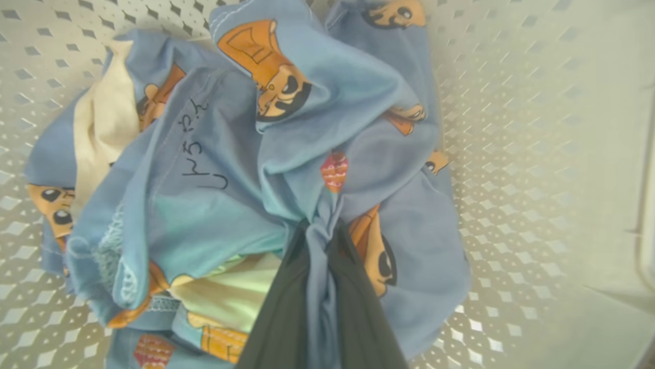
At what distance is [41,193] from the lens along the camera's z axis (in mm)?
133

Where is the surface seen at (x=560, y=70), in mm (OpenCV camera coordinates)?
(90, -44, 95)

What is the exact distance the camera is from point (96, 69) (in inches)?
5.17

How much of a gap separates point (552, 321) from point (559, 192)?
0.199 ft

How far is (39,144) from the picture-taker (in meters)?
0.130

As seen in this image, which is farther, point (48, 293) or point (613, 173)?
point (48, 293)

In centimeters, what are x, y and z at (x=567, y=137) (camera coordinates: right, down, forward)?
(9.9, -2.0, 10.3)

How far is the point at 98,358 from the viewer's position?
0.457 ft

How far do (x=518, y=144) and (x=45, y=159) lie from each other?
24.5cm

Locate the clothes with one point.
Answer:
(204, 168)

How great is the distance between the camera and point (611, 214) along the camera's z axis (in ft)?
0.312

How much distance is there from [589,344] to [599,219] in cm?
5.4

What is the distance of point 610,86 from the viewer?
0.275ft

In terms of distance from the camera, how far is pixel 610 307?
9.6cm

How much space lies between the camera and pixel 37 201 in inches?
5.14

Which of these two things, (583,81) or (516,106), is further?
(516,106)

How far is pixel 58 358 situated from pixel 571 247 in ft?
0.844
